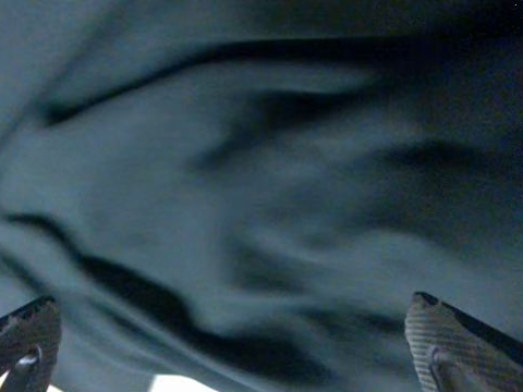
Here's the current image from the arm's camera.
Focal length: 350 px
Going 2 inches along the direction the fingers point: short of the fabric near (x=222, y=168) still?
yep
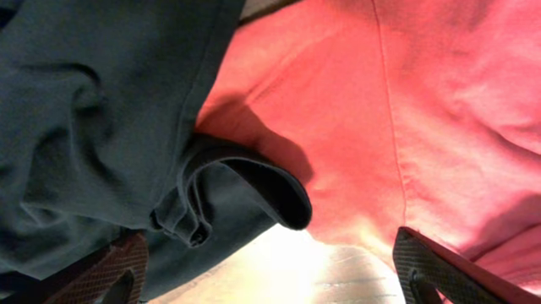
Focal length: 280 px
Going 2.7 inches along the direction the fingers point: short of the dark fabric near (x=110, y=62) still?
yep
